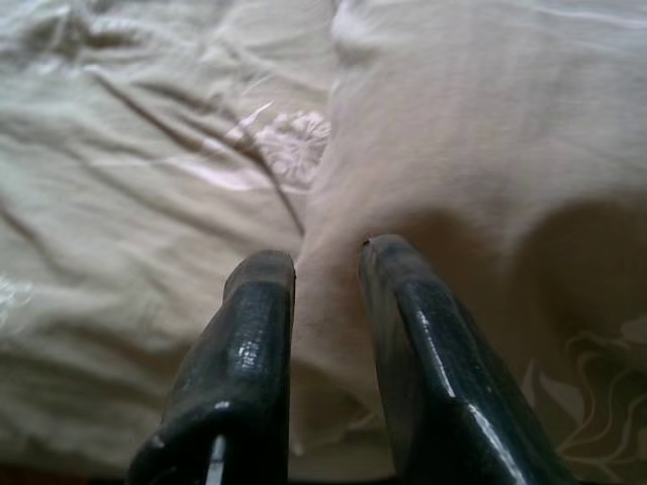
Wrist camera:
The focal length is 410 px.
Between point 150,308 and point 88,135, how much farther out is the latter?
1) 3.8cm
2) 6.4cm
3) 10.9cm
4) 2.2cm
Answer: 2
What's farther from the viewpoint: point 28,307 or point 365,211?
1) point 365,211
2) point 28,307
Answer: 2
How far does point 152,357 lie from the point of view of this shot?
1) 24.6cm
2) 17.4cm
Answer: 1
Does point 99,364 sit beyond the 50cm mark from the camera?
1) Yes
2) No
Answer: 2
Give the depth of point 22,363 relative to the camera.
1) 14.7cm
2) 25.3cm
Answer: 2
